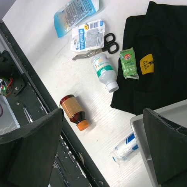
Q1. depth of the green sachet @ [128, 62]
Use millimeters.
A1. 353

Q2. Roughly how far is the black cloth @ [174, 51] from the surface at [127, 144] in the actual scene, in millimeters?
A2. 232

Q3. What's the depth of the small blue-and-white tube @ [125, 147] in this frame, in millimeters?
A3. 339

Q4. Guess how far the grey divided tray @ [167, 113] is from the lens. Use millimeters.
A4. 298

